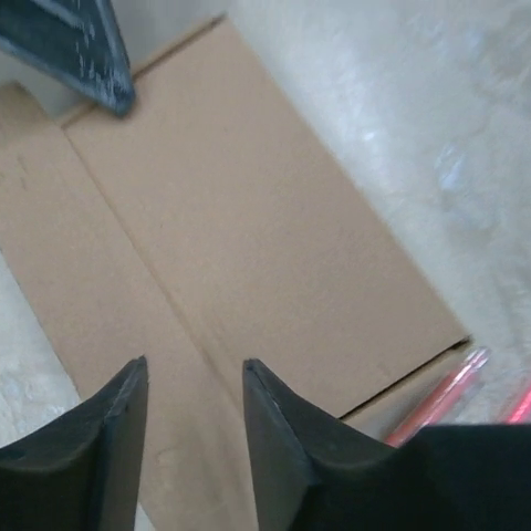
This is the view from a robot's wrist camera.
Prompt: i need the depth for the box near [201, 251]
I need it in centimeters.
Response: 20.2 cm

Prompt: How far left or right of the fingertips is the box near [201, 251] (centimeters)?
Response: right 0.2 cm

